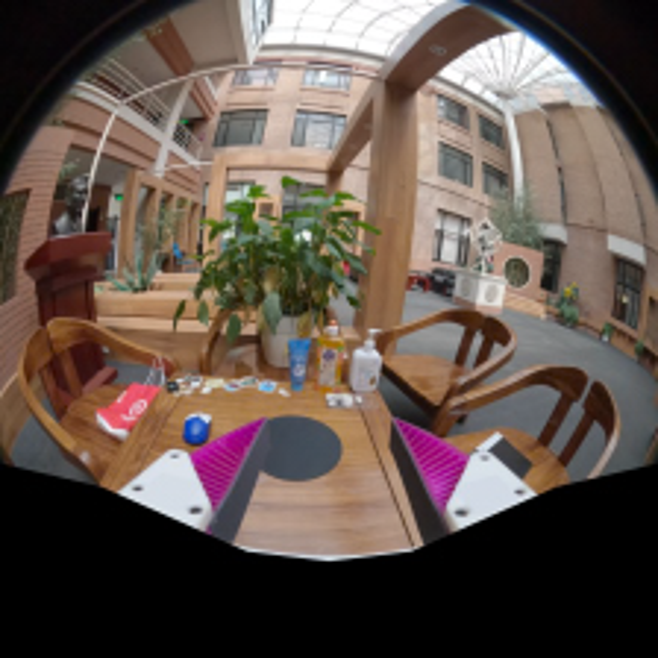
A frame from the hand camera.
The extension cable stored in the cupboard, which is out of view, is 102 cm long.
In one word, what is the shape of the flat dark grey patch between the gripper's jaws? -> Round
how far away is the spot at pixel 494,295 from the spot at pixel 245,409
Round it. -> 6.1m
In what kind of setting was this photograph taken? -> It was taken in an atrium with a glazed roof, surrounded by multi-storey building walls.
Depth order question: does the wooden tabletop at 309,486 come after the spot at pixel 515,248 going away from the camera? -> no
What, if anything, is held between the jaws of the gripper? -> The gripper is not holding anything.
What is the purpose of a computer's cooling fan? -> A cooling fan moves air through the computer to carry heat away from its components.
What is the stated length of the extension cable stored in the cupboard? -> 102 cm
